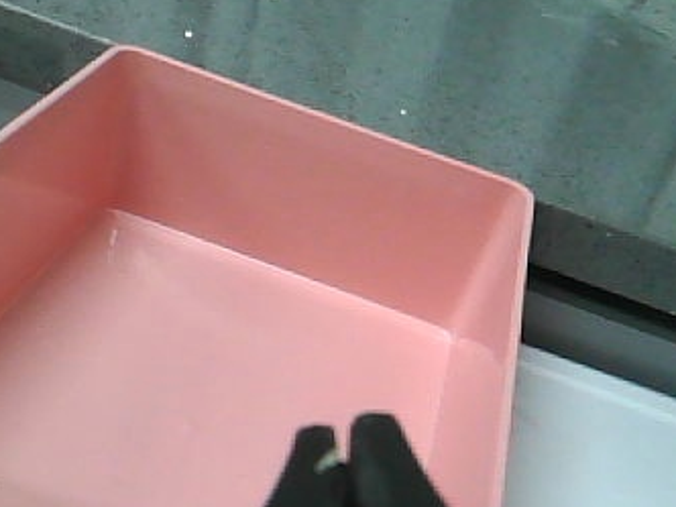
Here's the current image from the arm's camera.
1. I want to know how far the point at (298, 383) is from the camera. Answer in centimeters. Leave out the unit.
49.2
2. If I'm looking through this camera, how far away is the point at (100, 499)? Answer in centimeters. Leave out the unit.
40.4
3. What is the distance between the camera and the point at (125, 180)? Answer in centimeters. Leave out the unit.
56.5
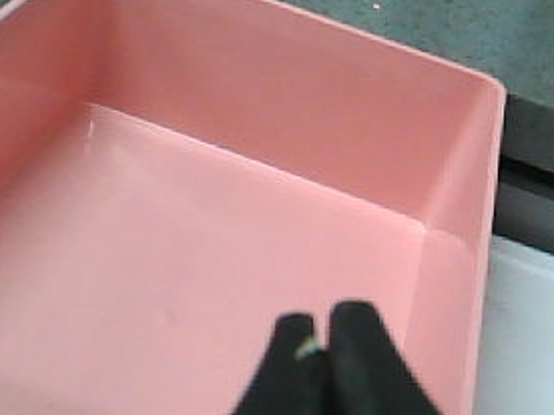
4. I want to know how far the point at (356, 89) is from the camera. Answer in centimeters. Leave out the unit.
52.8
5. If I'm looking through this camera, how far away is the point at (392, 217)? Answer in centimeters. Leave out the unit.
55.9
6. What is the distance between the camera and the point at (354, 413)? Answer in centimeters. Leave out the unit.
9.0
